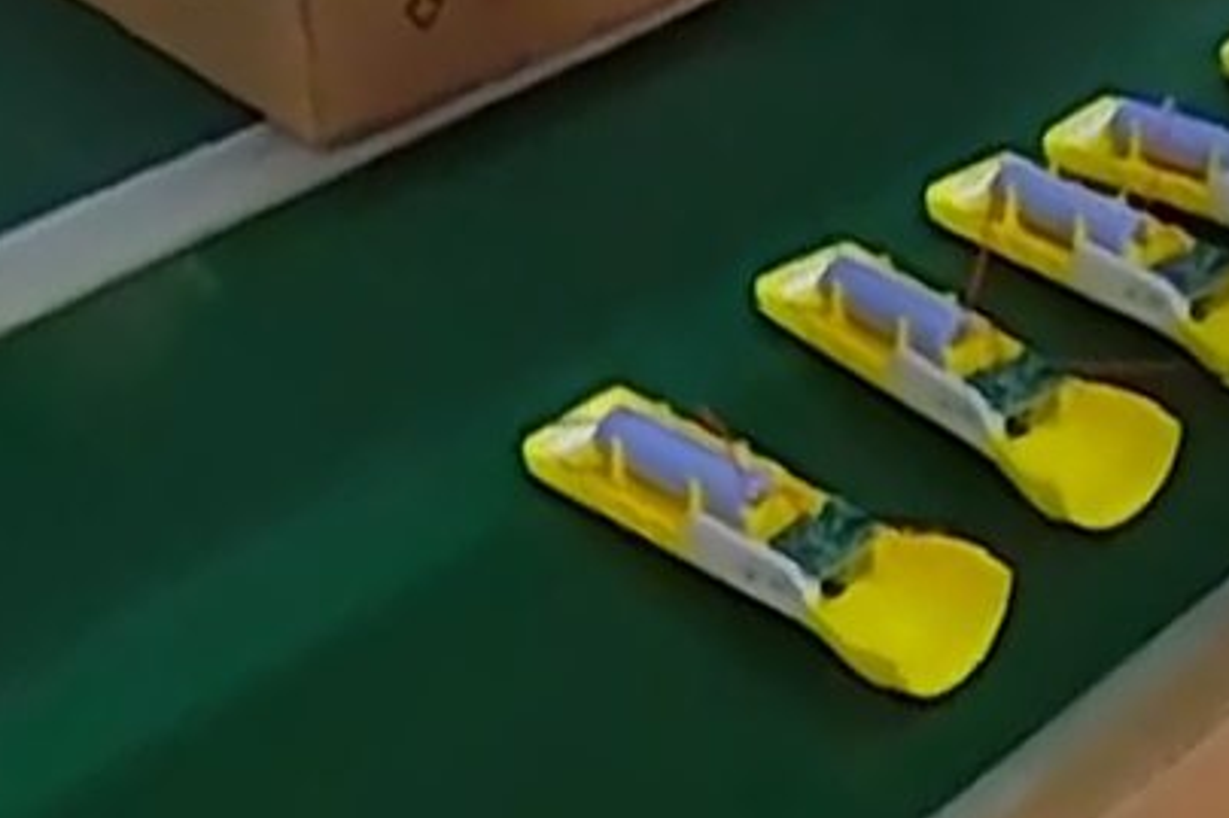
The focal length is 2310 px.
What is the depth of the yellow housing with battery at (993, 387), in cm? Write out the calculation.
Edges: (757, 278), (1159, 493)
Real size ≈ 14.9 cm
Apparent size = √((1159 - 757)² + (493 - 278)²) = 456 px
Distance = focal length × real size / apparent size = 2310 × 14.9 / 456 = 75.5 cm
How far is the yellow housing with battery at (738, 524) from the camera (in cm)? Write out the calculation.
Edges: (532, 432), (995, 644)
Real size ≈ 15.3 cm
Apparent size = √((995 - 532)² + (644 - 432)²) = 509 px
Distance = focal length × real size / apparent size = 2310 × 15.3 / 509 = 69.4 cm
